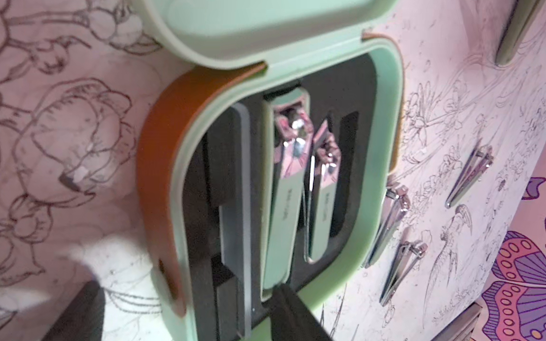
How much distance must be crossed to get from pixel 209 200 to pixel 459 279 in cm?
47.6

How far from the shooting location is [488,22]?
245 mm

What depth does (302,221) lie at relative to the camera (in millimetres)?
137

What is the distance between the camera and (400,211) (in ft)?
0.723

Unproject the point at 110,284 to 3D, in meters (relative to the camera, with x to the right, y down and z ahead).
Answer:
(-0.050, 0.033, 0.095)

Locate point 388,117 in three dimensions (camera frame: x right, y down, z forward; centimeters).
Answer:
(4.4, -2.1, 14.2)

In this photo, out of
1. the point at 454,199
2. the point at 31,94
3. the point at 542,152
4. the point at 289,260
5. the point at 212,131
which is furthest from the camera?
the point at 542,152

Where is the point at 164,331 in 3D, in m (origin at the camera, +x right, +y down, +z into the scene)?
(-0.041, 0.056, 0.121)

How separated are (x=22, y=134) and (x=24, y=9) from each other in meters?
0.026

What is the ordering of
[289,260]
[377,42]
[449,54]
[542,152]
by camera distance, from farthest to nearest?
[542,152] → [449,54] → [289,260] → [377,42]

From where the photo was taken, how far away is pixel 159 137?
7.9 cm

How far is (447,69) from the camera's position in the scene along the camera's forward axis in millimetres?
224

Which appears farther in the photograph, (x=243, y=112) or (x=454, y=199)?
(x=454, y=199)

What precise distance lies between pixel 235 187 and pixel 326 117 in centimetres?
4.3

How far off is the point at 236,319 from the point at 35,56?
110 mm

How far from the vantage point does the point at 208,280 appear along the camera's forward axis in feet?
0.353

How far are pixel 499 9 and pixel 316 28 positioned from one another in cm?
21.8

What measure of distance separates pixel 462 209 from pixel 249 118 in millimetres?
343

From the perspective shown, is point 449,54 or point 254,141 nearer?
point 254,141

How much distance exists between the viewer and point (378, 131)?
14.7 cm

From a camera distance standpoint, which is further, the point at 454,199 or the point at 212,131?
the point at 454,199

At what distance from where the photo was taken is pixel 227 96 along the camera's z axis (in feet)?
0.256

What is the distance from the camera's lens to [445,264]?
40.6 centimetres
